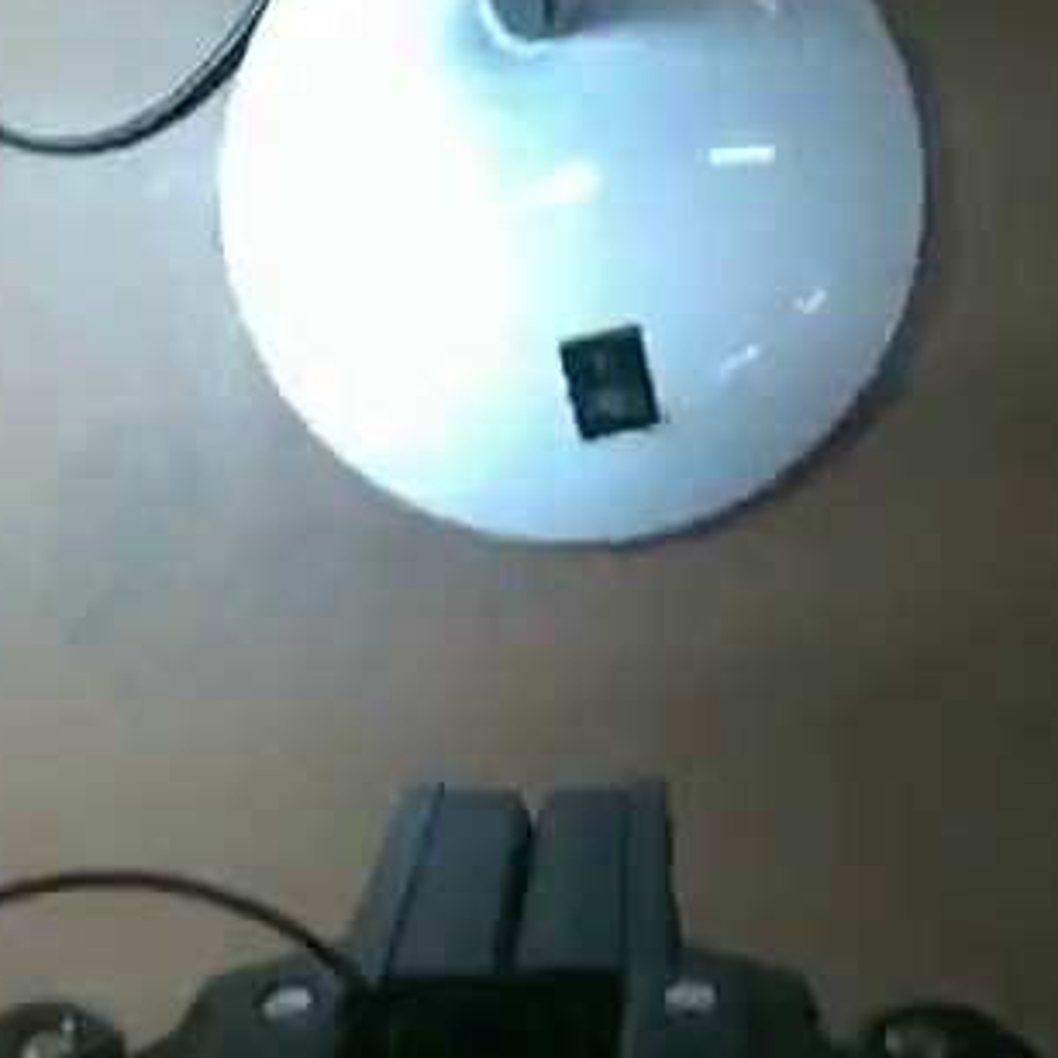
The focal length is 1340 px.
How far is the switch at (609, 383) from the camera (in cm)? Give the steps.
True size ≈ 2.0 cm
Edge pixels: (598, 331), (620, 432)
Size in the image = √((620 − 598)² + (432 − 331)²) = 103 px
Distance = focal length × true size / size in the image = 1340 × 2.0 / 103 = 26.0 cm
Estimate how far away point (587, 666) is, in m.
0.281
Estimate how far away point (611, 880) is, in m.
0.125
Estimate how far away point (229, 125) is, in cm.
26.3
